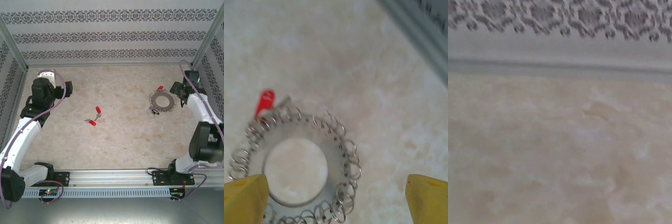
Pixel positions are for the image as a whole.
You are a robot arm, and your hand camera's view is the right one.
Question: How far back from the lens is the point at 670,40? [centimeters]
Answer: 54.1 centimeters.

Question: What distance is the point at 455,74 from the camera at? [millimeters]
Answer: 533 millimeters.

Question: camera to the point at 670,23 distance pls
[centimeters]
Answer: 52.1 centimeters.

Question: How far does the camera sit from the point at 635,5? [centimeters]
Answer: 50.5 centimeters.

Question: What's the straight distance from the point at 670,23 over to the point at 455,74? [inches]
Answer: 11.3 inches.

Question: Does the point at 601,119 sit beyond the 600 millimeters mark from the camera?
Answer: No.

